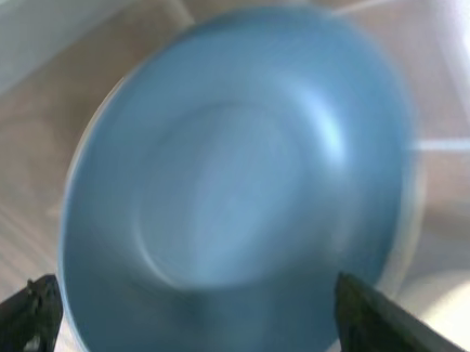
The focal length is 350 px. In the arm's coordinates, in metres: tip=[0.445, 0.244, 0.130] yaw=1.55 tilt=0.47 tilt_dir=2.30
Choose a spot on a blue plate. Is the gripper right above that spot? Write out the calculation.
Blue plate: at (242, 173)
Where the gripper would land: (126, 210)
Gap right in the picture: about 0.071 m
Gap up in the picture: about 0.016 m
Picture right, in the arm's axes = (cos(yaw), sin(yaw)) = (cos(1.55), sin(1.55)) = (0.021, 1.000)
Picture up, in the arm's axes = (-sin(yaw), cos(yaw)) = (-1.000, 0.021)
Move = gap right * picture right + gap up * picture up = 0.071 * (0.021, 1.000) + 0.016 * (-1.000, 0.021) = (-0.015, 0.071) m
New position = tip + move = (0.445, 0.244) + (-0.015, 0.071) = (0.430, 0.315) m
Distance to move = sqrt((-0.015)^2 + 0.071^2) = 0.073 m
Lined up (within 0.02 m)? 0.073 >= 0.02, so no
